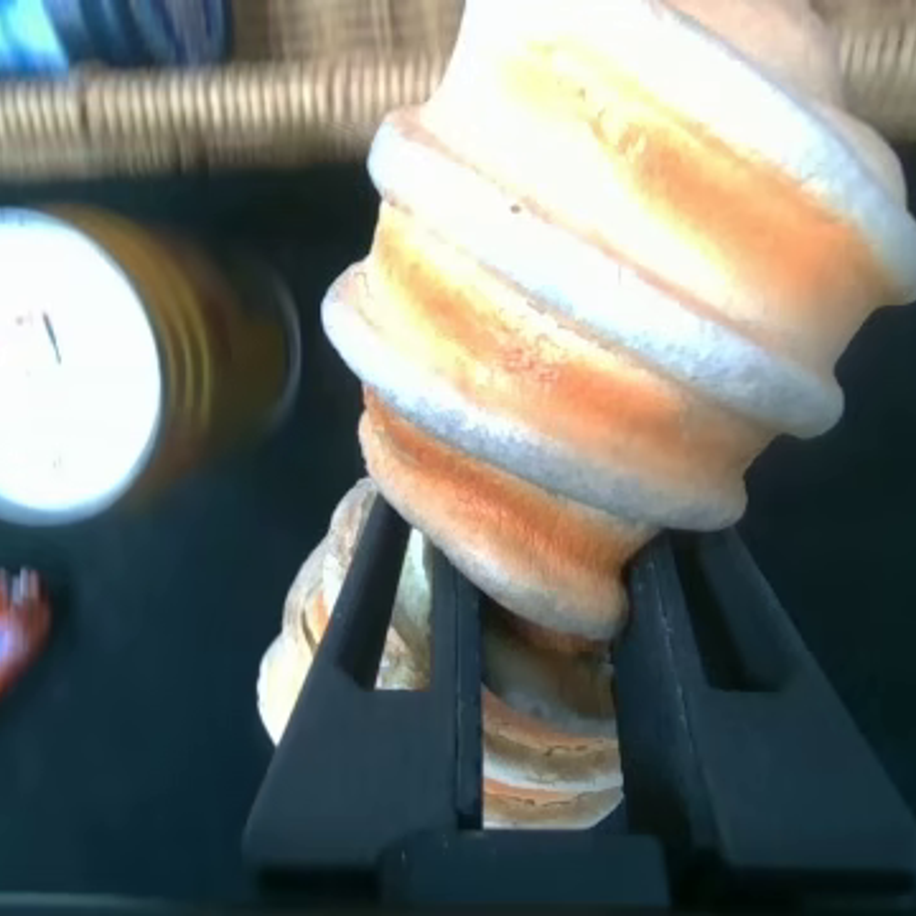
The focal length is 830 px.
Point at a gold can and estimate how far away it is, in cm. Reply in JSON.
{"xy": [41, 357], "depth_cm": 16.7}
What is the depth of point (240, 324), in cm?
20.0
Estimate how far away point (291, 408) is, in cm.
25.1
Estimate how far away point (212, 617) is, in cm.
26.9
